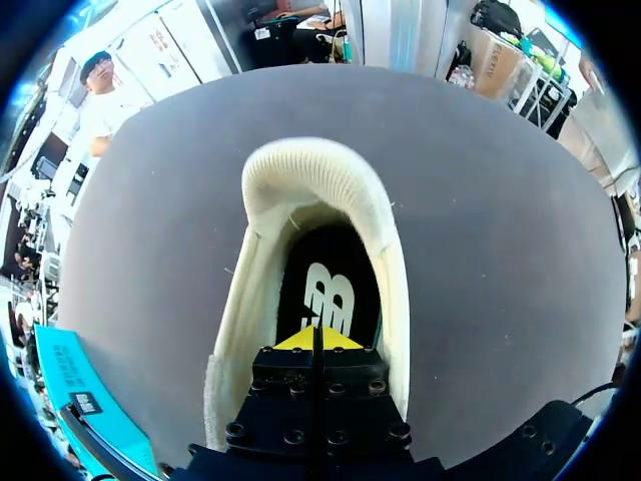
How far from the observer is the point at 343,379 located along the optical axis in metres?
0.068

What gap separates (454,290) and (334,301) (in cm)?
10.4

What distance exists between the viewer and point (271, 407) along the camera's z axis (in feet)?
0.175

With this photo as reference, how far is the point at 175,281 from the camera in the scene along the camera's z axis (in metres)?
0.184

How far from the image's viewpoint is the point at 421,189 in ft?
0.563

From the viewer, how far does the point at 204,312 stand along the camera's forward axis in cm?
16.9

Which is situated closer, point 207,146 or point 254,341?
point 254,341

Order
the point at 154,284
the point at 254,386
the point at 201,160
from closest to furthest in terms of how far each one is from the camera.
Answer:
the point at 254,386, the point at 154,284, the point at 201,160

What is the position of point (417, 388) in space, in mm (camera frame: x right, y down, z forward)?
(78, 113, 126)

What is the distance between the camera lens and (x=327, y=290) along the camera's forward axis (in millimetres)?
118

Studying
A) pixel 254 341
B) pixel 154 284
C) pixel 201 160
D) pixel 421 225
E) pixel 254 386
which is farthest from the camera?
pixel 201 160

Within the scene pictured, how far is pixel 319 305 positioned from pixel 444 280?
10.4cm

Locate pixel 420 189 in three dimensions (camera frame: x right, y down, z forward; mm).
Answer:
(92, -50, 172)

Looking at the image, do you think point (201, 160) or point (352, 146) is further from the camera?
point (201, 160)

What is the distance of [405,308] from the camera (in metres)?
0.071

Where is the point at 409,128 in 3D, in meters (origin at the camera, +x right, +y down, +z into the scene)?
(0.100, -0.129, 0.194)

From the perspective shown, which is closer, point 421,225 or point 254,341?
point 254,341

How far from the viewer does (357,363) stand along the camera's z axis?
0.072m

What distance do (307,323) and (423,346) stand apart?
0.309ft

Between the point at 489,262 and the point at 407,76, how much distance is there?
28.5 centimetres

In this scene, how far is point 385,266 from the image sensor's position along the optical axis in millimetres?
70

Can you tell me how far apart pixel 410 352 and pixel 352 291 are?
0.258ft

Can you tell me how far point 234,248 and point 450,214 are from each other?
19.6cm
